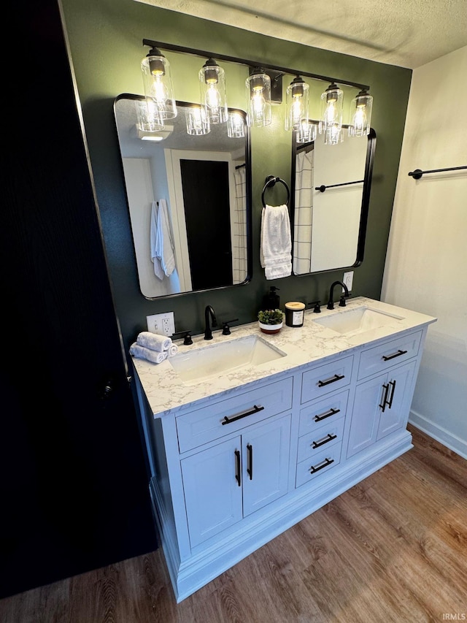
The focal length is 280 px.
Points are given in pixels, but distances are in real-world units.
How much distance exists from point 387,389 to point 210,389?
1156mm

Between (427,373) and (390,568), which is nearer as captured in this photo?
(390,568)

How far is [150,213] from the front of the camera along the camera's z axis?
1.30 meters

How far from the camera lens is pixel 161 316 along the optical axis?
143 centimetres

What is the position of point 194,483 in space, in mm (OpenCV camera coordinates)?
(-153, 674, 1115)

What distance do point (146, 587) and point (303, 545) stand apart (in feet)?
2.44

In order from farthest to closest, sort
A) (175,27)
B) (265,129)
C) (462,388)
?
1. (462,388)
2. (265,129)
3. (175,27)

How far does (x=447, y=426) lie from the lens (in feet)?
6.39

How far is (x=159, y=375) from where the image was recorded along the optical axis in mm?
1158

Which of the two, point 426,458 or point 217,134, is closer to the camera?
point 217,134

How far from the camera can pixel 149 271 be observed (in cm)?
137

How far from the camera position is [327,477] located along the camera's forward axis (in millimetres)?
1597

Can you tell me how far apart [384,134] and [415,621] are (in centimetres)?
248

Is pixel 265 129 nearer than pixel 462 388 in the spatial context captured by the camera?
Yes

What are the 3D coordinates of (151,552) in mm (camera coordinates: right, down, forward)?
(-397, 1165, 1373)

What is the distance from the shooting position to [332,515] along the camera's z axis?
5.02 feet

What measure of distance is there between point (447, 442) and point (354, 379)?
1.11 m

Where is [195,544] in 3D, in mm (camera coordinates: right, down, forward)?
(-160, 994, 1212)

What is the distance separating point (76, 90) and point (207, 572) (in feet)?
6.18

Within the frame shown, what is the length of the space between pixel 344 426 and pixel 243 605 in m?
0.90

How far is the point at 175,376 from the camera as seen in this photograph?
1149mm

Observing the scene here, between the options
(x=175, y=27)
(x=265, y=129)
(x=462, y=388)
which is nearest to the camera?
(x=175, y=27)

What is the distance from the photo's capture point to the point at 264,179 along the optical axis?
1.53 metres
